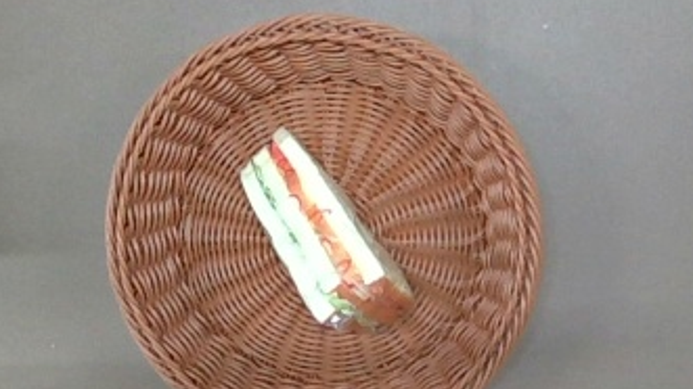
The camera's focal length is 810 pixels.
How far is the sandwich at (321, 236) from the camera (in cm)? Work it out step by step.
Actual span ≈ 5.4 cm
Edge pixels: (284, 264), (353, 213)
Apparent span = √((353 − 284)² + (264 − 213)²) = 86 px
Depth = focal length × actual span ÷ apparent span = 810 × 5.4 ÷ 86 = 50.9 cm
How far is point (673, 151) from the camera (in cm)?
58.0
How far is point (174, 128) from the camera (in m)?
0.55
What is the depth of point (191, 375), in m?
0.57
